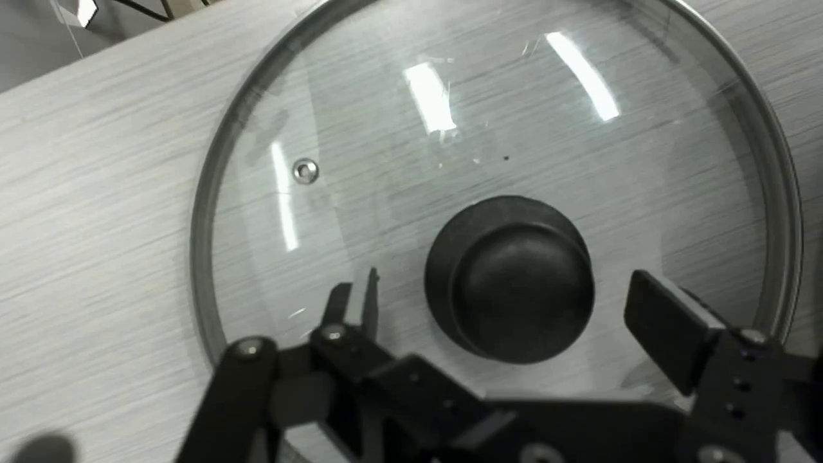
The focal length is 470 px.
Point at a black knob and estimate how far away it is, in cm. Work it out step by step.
Location: (510, 280)
Edges: (424, 279), (593, 279)
Span in pixels = 593 - 424 = 169 px
True span ≈ 6.0 cm
Distance from the camera = focal length × true span / span in pixels = 470 × 6.0 / 169 = 16.7 cm
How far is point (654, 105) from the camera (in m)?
0.20
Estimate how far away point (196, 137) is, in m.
0.21
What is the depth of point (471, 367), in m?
0.22
